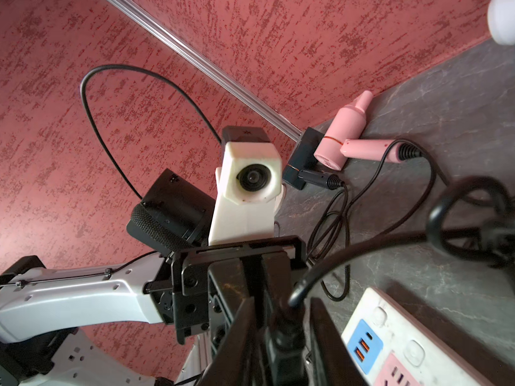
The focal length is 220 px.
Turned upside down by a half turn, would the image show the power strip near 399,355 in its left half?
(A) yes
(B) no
(A)
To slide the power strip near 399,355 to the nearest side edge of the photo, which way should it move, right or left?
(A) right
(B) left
(A)
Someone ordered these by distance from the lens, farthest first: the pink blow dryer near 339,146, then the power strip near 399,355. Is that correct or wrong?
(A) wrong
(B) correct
(B)
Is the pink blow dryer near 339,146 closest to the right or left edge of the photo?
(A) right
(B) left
(A)
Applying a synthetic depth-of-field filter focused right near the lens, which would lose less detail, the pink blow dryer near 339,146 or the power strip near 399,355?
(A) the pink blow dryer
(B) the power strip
(B)
